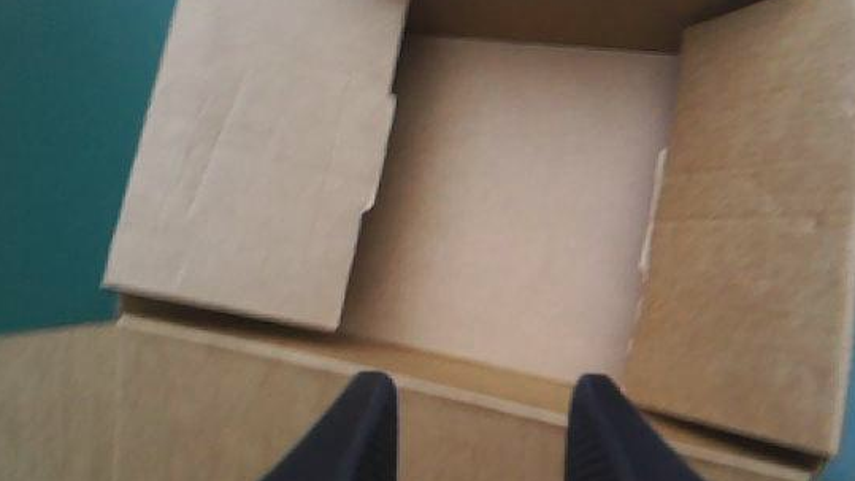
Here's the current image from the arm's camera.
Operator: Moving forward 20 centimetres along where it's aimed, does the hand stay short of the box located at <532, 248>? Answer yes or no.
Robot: yes
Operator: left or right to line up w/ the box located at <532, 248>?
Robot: Right!
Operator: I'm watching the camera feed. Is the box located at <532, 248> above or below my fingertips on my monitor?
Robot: Above
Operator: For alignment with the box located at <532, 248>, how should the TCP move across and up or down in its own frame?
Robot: Right: 2.8 centimetres / down: 8.0 centimetres
